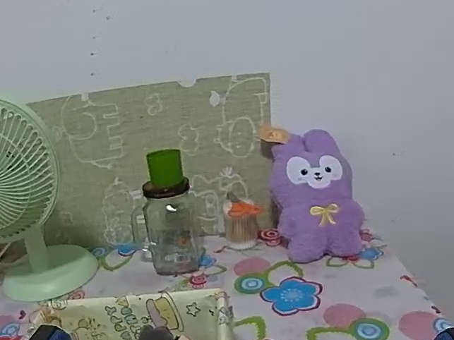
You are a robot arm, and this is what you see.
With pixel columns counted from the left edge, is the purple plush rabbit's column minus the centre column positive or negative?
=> positive
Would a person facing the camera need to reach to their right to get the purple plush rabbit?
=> no
